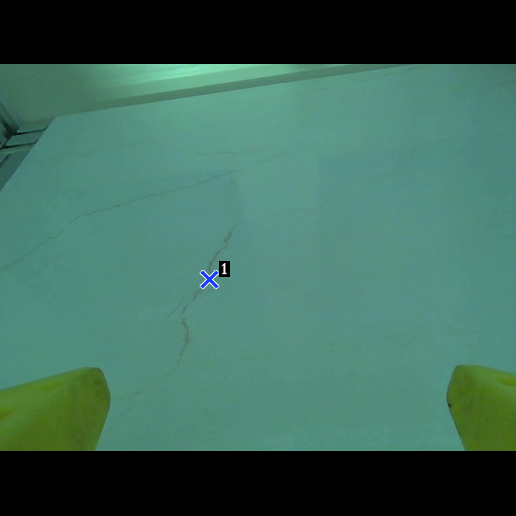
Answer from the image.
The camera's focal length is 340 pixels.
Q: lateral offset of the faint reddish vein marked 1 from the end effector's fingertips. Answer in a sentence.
That's 3.9 cm left.
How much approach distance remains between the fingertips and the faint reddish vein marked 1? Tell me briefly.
Roughly 10.7 cm.
